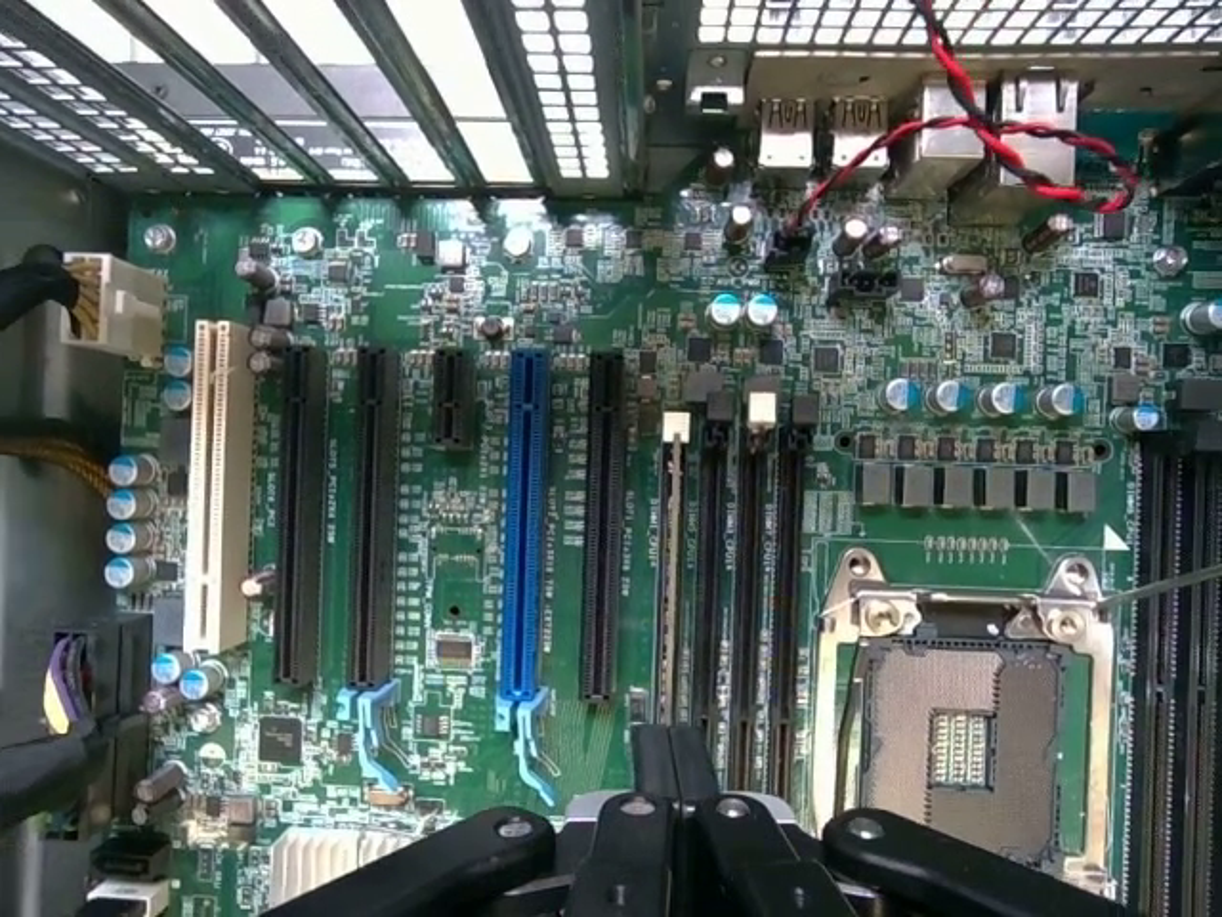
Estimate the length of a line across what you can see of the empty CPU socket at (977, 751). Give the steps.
Actual size ≈ 4.7 cm
Opposite edges: (869, 747), (1052, 755)
Size in pixels = √((1052 − 869)² + (755 − 747)²) = 183 px
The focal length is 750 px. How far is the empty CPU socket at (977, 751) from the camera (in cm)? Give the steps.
Depth = focal length × actual size ÷ size in pixels = 750 × 4.7 ÷ 183 = 19.3 cm
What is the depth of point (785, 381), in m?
0.200
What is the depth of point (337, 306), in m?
0.206
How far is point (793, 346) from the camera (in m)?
0.200
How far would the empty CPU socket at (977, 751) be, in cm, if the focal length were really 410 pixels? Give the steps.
Depth = focal length × actual size ÷ size in pixels = 410 × 4.7 ÷ 183 = 10.5 cm
